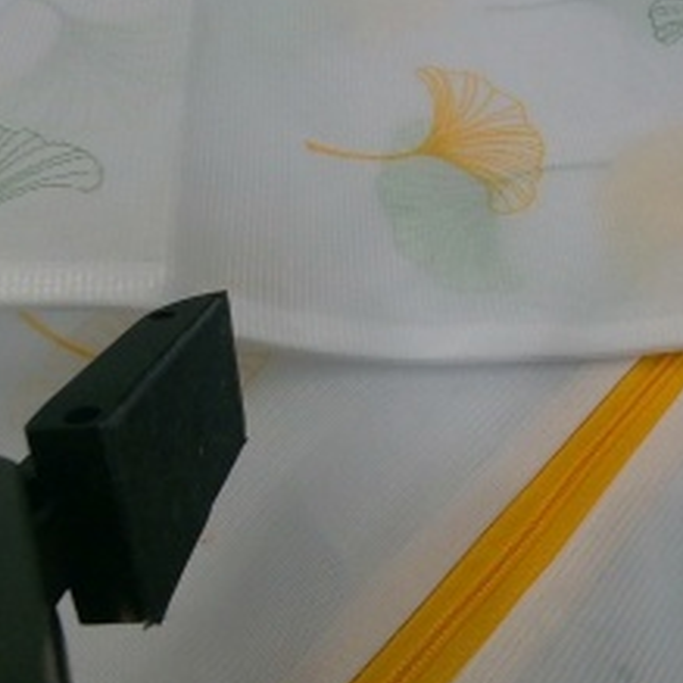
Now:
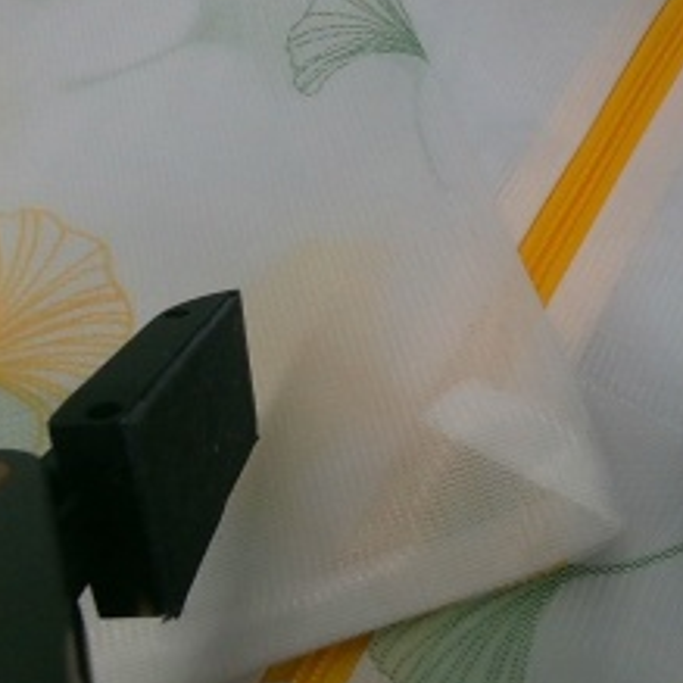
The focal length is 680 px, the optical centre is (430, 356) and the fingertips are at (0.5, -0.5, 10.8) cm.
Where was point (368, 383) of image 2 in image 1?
out of view
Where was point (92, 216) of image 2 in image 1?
[511, 87]
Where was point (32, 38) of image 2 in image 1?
out of view
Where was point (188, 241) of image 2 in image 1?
[581, 113]
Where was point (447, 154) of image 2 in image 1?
out of view
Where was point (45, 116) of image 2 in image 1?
[478, 22]
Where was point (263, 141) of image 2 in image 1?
[634, 65]
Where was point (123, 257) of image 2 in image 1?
[533, 114]
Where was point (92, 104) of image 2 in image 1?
[510, 22]
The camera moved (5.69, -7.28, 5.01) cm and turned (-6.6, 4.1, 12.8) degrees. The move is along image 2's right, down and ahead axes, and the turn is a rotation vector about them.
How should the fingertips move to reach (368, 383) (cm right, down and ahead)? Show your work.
Same point in image 1: out of view, so can't triangulate
Depth: about 11.6 cm
Right of the camera = (x - centre x) * depth / focal length = (368 - 430) * 11.6 / 680 = -1.1 cm
Down from the camera = (y - centre y) * depth / focal length = (383 - 356) * 11.6 / 680 = 0.5 cm
Offset = (right, down, depth) - fingertips = (-1.1, 0.5, 11.6) - (0.5, -0.5, 10.8) = (-1.6, 1.0, 0.8) cm
If I closed now, would that point be between the fingertips? maybe
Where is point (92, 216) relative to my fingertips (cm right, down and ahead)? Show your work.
Same point in image 1: (511, 87)
Lens distortion: small
With the camera's turn undone = (511, 87) rotated by (6.6, -4.1, -12.8) degrees = (392, -13)
Disparity in x = 392 - 92 = 300 px
Pixels from centre = 392 - 430 = -38 px
Depth = (focal length * move right - pixels from centre * move ahead) / disparity = (680 * 5.69 - (-38) * 5.01) / 300 = (3869.2 - (-190.38)) / 300 = 4059.58 / 300 = 13.5 cm
Right of the camera = (x - centre x) * depth / focal length = (92 - 430) * 13.5 / 680 = -6.7 cm
Down from the camera = (y - centre y) * depth / focal length = (216 - 356) * 13.5 / 680 = -2.8 cm
Offset = (right, down, depth) - fingertips = (-6.7, -2.8, 13.5) - (0.5, -0.5, 10.8) = (-7.2, -2.3, 2.7) cm
If I closed now, would that point be between the fingertips? no
